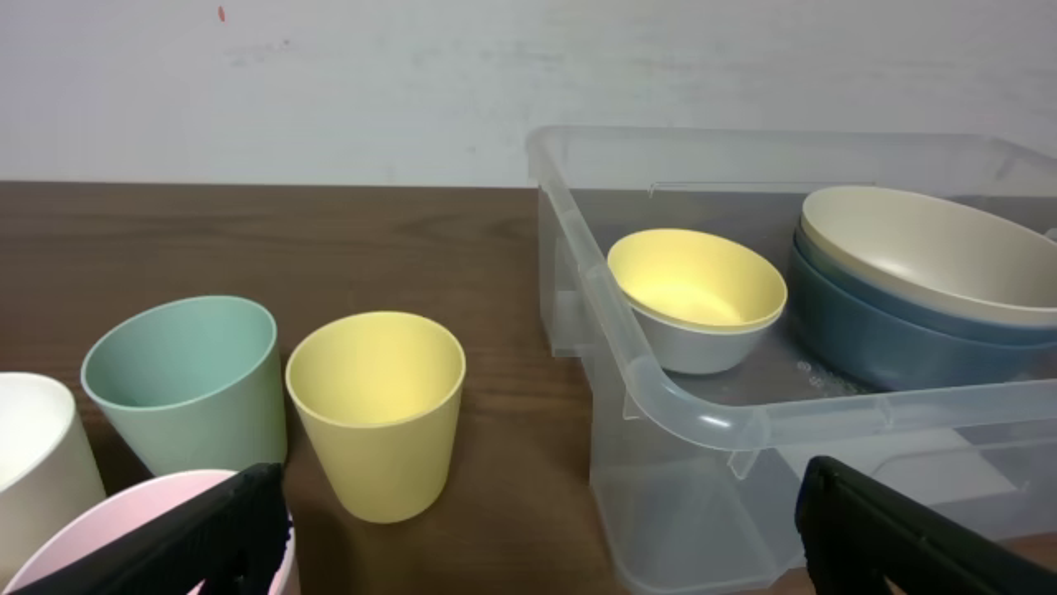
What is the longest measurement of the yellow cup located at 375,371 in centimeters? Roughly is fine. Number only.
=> 10
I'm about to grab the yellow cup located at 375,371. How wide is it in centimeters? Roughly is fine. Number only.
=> 7
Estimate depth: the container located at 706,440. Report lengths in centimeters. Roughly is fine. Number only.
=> 15
